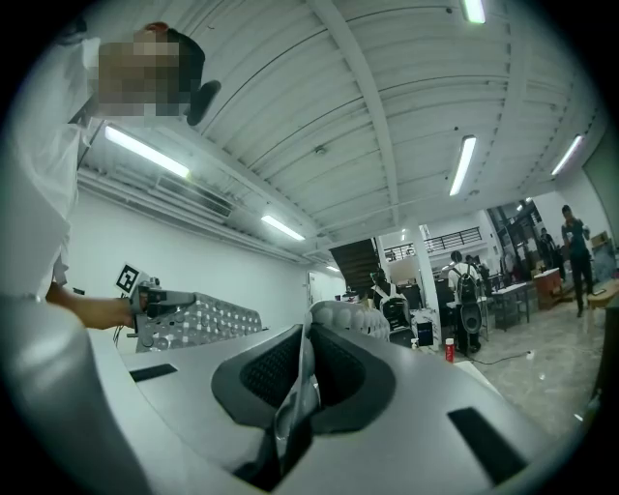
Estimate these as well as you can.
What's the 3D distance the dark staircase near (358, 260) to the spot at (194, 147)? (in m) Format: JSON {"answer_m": 4.57}
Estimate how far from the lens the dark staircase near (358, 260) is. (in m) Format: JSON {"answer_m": 4.48}
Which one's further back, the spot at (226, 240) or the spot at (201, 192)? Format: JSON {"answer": "spot at (226, 240)"}
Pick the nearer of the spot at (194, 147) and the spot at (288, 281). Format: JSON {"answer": "spot at (194, 147)"}
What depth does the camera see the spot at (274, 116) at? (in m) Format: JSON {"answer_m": 1.18}
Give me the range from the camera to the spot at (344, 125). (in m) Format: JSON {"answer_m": 1.31}
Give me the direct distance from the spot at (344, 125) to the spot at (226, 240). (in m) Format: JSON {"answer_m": 3.04}
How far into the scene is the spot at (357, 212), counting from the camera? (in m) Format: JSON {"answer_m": 2.99}
